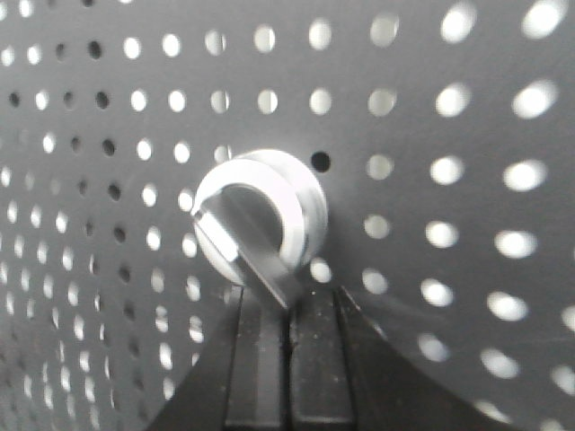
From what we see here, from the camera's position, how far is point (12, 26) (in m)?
0.17

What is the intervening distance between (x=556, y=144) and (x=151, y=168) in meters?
0.13

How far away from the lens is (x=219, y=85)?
5.56 inches

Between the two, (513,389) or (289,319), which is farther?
(513,389)

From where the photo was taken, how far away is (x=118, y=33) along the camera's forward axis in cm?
15.0

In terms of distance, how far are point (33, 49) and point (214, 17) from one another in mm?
82

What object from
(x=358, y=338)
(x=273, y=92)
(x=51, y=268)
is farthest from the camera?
(x=51, y=268)

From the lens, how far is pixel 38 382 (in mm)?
210

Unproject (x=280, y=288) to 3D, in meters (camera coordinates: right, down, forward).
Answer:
(-0.001, 0.020, 0.100)

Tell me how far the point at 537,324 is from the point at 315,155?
0.254 feet

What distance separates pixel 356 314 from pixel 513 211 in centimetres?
5.4

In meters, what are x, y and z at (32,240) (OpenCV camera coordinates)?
(-0.103, 0.016, 0.182)

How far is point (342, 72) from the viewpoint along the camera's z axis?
0.408 ft

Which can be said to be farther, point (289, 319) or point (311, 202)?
point (311, 202)

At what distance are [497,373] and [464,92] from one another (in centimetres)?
8.1

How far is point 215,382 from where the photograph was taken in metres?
0.08

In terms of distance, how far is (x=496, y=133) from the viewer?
11.6 cm

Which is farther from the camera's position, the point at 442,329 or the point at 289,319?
the point at 442,329

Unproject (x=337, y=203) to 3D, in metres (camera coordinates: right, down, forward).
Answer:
(0.016, 0.001, 0.138)

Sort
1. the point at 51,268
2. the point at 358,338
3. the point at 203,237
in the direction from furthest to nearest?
the point at 51,268 → the point at 203,237 → the point at 358,338

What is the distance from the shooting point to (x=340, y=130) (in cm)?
13.1

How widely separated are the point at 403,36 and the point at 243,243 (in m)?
0.07

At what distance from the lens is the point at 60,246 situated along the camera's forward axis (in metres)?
0.17
